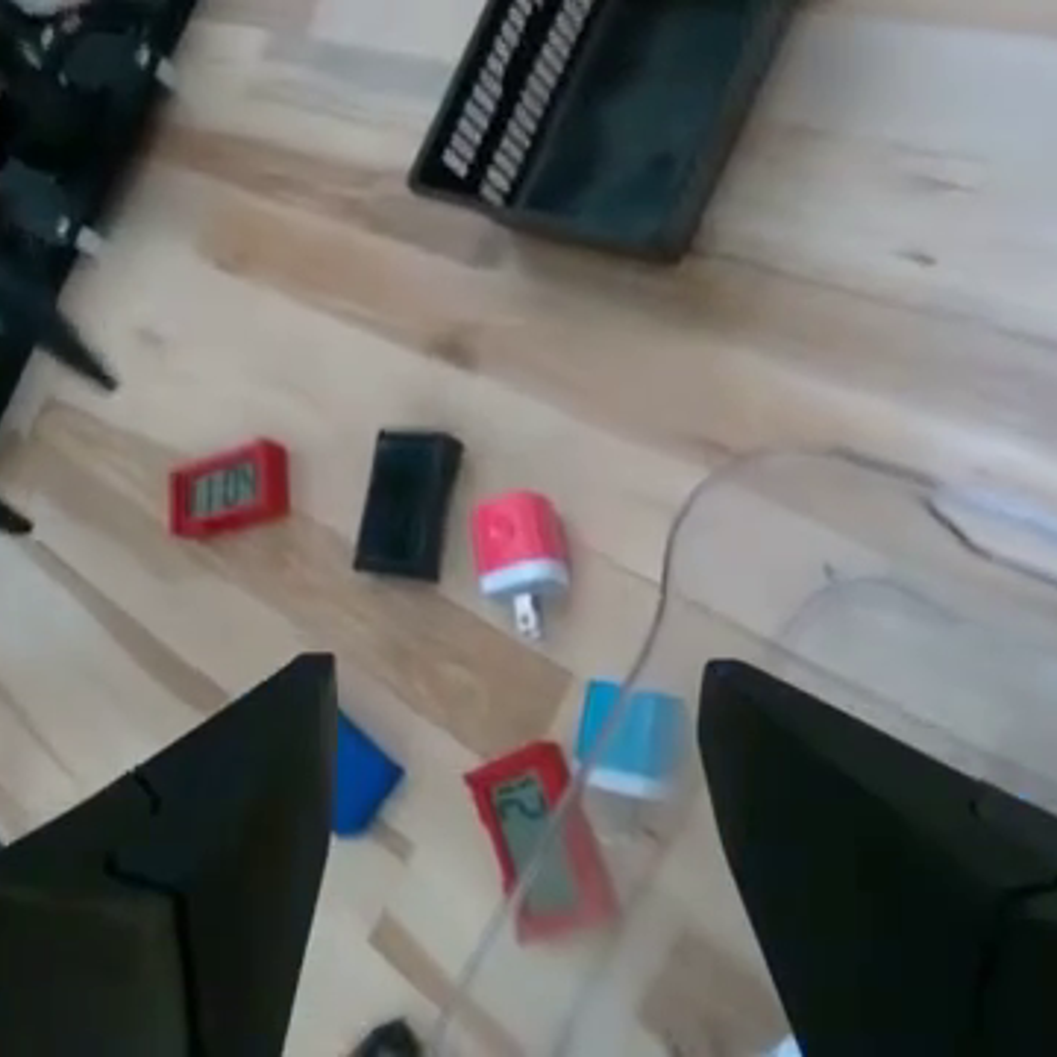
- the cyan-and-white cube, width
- 3.5 centimetres
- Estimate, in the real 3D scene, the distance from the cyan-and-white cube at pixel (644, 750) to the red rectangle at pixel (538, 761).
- 4.8 centimetres
